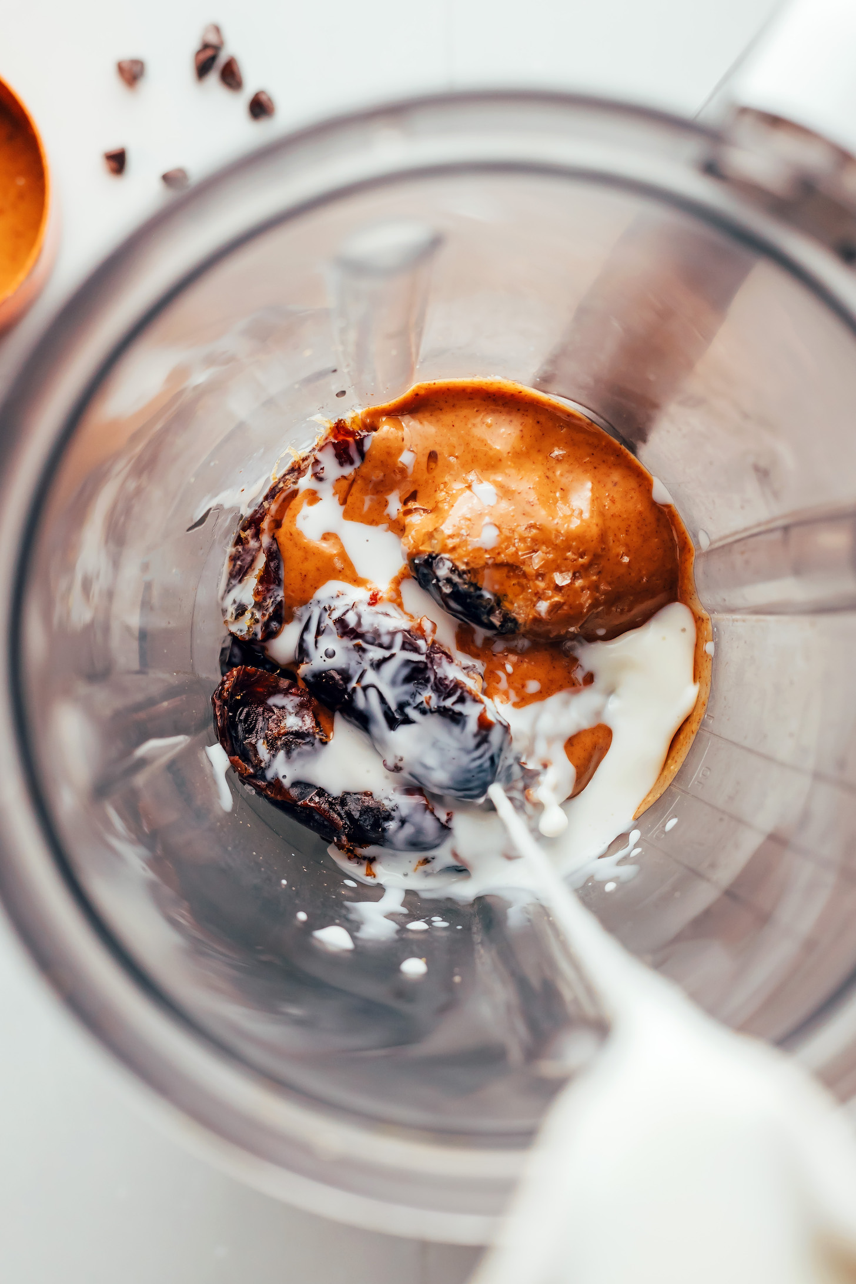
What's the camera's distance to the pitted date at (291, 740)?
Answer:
about 18.8 cm
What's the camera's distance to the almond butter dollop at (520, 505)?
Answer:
about 19.0 cm
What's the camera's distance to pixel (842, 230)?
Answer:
about 14.6 cm
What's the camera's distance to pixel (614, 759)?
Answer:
about 20.2 cm
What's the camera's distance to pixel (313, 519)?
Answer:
about 19.6 cm
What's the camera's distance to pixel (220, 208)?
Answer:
about 14.4 cm
